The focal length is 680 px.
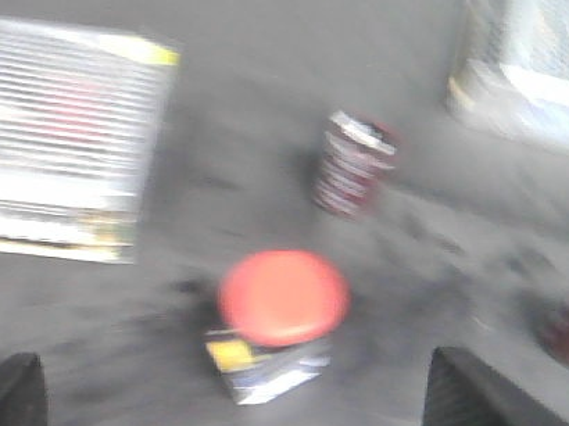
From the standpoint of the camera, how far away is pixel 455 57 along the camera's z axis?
43.8cm

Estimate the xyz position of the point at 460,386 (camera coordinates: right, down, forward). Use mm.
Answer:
(27, 26, 106)

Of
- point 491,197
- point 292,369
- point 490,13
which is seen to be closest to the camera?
point 292,369

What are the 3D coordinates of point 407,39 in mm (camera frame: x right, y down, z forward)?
(77, -110, 444)

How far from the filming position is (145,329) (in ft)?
1.056

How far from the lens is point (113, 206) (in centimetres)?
32.5

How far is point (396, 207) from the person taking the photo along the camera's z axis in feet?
1.232

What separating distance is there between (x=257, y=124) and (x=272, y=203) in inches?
2.14

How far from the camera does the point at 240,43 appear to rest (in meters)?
0.427

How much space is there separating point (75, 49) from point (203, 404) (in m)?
0.195

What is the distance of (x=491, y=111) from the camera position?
1.358ft

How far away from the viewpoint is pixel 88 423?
11.64 inches

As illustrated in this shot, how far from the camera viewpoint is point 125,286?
0.332 m

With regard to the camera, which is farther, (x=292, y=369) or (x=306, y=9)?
(x=306, y=9)

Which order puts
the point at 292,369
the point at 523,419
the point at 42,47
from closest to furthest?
1. the point at 523,419
2. the point at 292,369
3. the point at 42,47

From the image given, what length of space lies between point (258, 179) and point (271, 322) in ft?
0.451

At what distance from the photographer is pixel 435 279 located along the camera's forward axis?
35.4 centimetres

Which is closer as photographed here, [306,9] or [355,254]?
[355,254]

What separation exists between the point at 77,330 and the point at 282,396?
0.331 ft

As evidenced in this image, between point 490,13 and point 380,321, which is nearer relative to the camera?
point 380,321

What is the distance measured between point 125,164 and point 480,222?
0.190 meters

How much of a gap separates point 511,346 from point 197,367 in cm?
15.1

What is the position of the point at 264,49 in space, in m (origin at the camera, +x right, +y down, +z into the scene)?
(-0.013, -0.101, 0.427)
